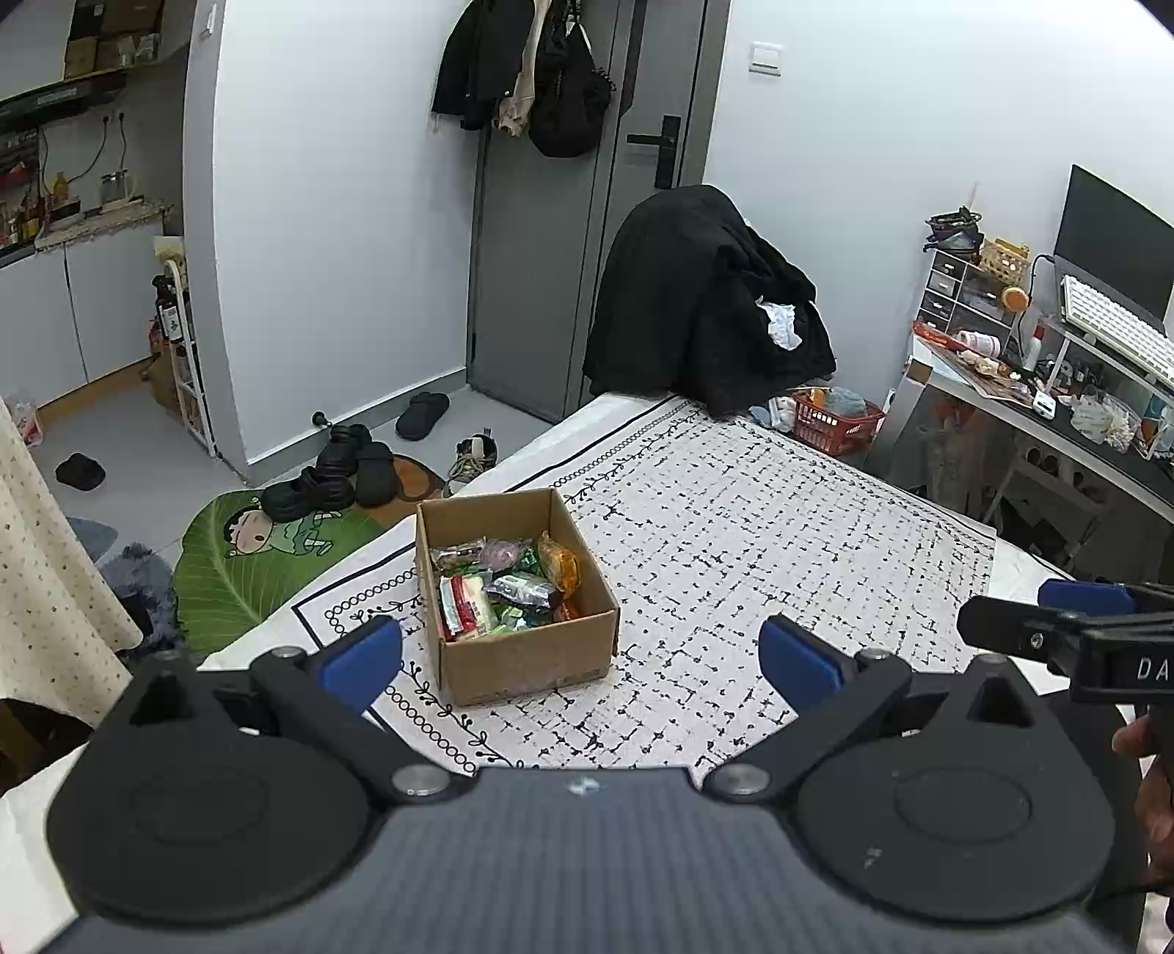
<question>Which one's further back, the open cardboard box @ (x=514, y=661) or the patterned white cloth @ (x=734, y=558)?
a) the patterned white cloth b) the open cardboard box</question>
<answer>a</answer>
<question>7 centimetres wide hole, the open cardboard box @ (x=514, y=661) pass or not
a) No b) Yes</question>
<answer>a</answer>
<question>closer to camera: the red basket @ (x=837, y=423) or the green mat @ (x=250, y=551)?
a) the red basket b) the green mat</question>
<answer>a</answer>
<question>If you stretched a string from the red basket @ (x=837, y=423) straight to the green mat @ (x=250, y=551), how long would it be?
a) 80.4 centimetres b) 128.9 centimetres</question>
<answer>b</answer>
